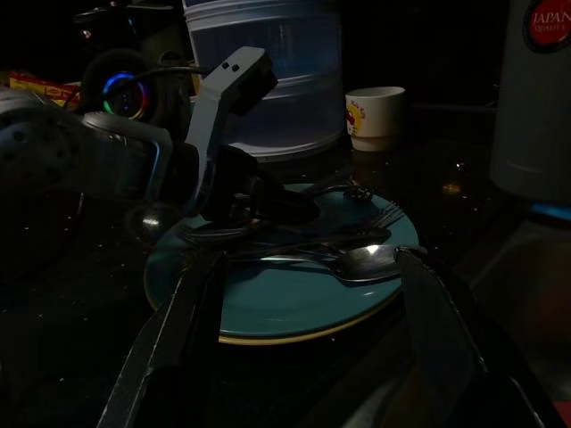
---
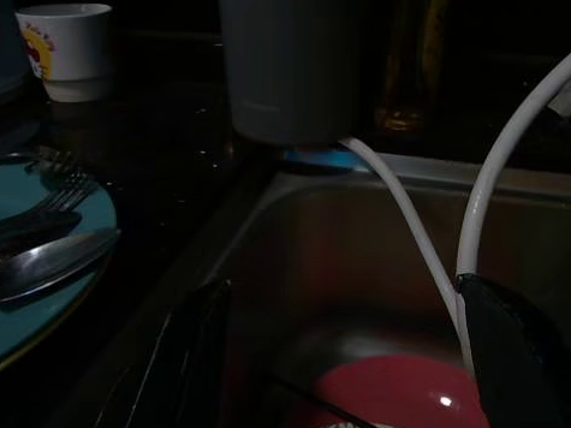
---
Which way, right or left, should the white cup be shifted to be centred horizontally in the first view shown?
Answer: Left
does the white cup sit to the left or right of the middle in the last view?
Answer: Left
